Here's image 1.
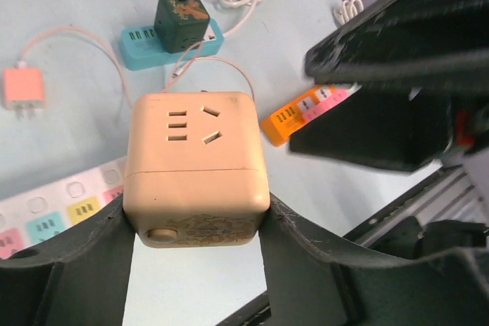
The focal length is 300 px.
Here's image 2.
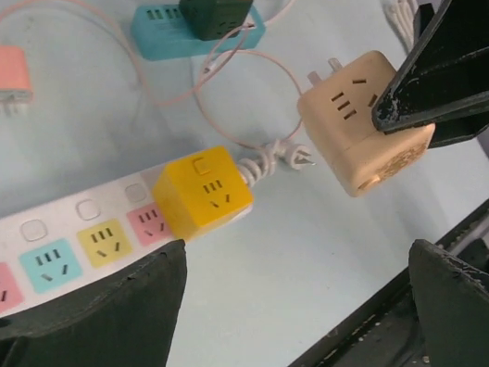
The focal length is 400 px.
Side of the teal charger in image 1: left.
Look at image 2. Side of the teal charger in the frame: left.
